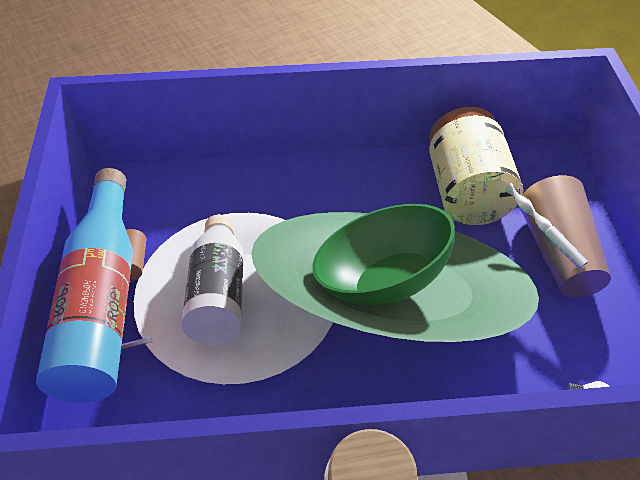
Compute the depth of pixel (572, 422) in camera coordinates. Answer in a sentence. Pixel (572, 422) is at a depth of 49.5cm.
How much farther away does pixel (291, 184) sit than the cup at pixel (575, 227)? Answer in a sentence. From the viewpoint, pixel (291, 184) is farther than the cup at pixel (575, 227) by approximately 11.8cm.
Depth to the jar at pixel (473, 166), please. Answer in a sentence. The scene depth at the jar at pixel (473, 166) is 66.8cm.
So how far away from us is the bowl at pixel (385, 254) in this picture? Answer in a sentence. The bowl at pixel (385, 254) appears at a camera distance of 61.3cm.
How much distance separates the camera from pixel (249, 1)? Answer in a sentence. By my estimate, pixel (249, 1) is 99.5cm from the camera.
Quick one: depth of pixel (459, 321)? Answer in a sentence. The distance from the camera to pixel (459, 321) is 55.1cm.
